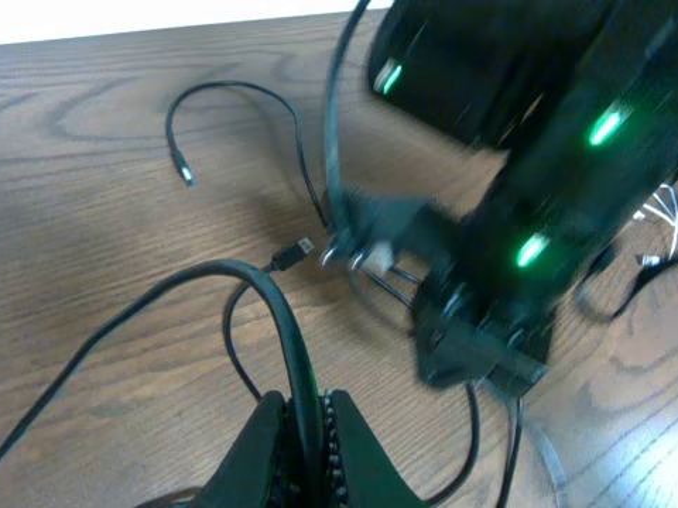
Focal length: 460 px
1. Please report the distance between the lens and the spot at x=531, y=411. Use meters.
0.421
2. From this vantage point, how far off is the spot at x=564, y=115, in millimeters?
174
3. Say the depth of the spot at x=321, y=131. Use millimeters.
487
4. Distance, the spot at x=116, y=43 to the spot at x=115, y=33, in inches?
0.6
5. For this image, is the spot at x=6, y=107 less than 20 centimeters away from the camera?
no
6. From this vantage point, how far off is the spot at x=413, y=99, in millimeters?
198
